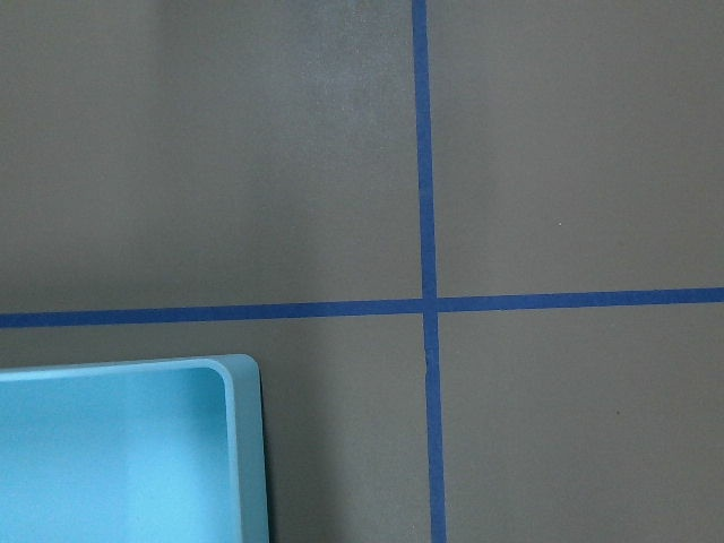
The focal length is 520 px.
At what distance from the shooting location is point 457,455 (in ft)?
1.202

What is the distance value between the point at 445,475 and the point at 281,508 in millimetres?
117

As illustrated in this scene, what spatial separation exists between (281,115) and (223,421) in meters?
0.220

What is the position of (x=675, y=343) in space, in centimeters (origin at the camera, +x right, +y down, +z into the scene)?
(22.1, 5.2, 36.8)

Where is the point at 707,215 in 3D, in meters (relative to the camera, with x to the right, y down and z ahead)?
(0.246, -0.039, 0.370)

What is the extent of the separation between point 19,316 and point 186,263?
0.411ft

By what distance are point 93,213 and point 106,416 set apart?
14.5 cm

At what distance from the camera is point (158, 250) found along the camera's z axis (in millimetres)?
373

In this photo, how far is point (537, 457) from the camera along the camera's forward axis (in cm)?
36.6

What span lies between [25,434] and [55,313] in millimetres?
87

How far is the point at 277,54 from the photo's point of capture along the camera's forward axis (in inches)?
14.86

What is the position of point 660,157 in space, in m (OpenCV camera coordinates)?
(0.213, -0.080, 0.372)

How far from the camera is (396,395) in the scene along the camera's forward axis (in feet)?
1.208

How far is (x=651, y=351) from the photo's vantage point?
0.368 m

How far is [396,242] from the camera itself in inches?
14.64

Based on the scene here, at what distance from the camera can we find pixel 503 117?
374 millimetres

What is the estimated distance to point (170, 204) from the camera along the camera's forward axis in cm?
37.4

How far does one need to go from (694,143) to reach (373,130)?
0.753ft
